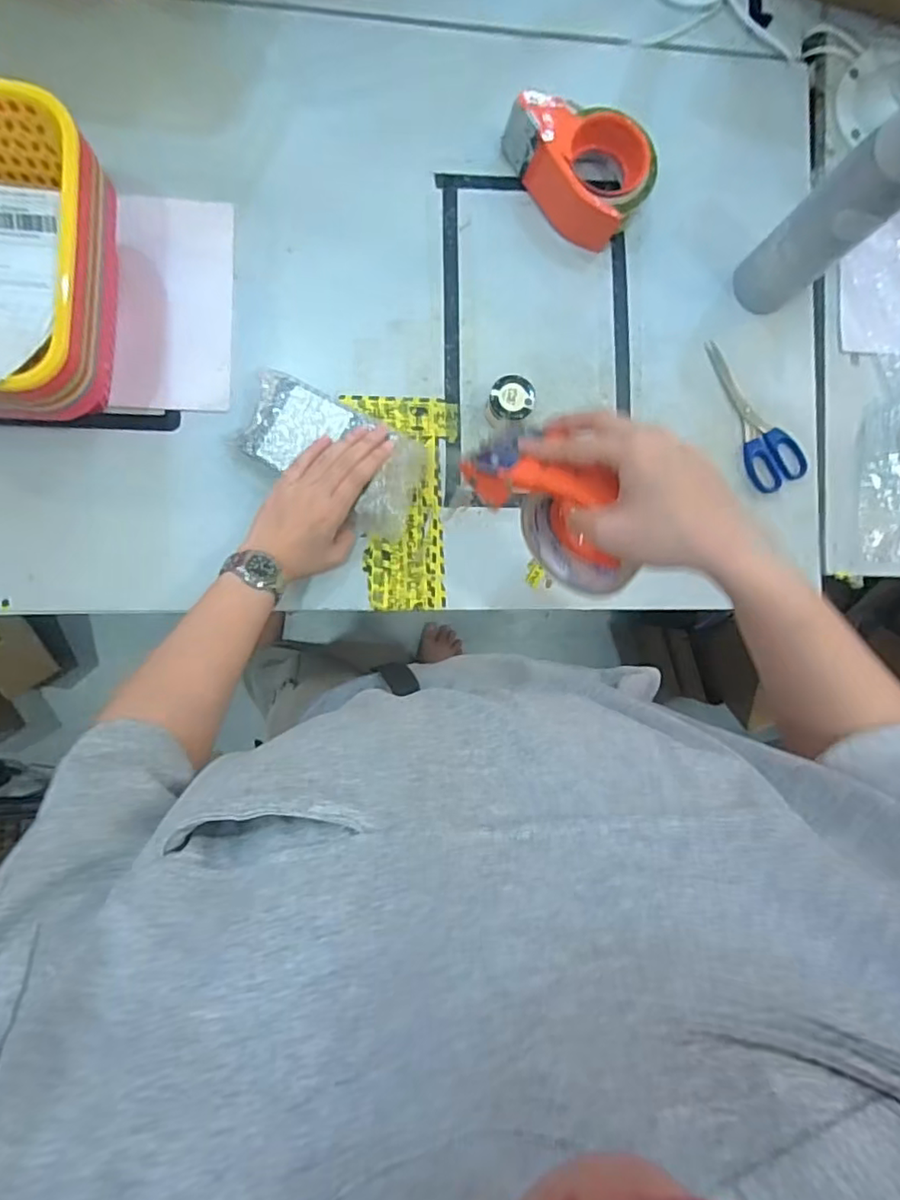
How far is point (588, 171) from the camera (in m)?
0.564
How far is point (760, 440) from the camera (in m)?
0.633
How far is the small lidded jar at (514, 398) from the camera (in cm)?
59.4
